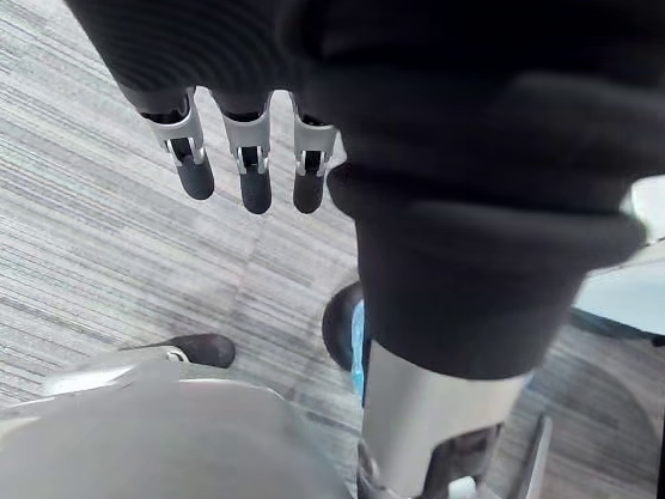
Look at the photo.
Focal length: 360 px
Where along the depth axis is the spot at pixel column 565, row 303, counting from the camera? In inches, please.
around 2.6 in
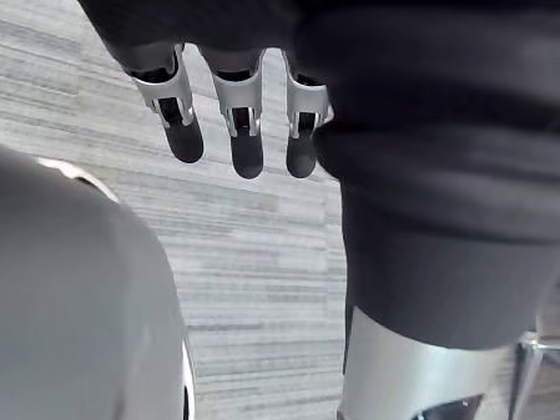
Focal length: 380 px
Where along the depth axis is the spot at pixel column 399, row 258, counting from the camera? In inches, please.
around 2.5 in
